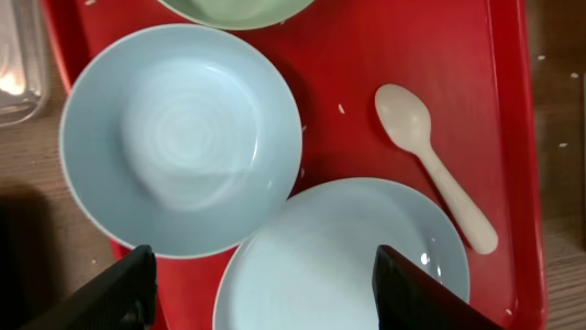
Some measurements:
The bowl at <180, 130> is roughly 118 millimeters across.
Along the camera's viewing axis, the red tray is 245 millimeters out.
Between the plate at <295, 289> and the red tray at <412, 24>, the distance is 202 millimeters.
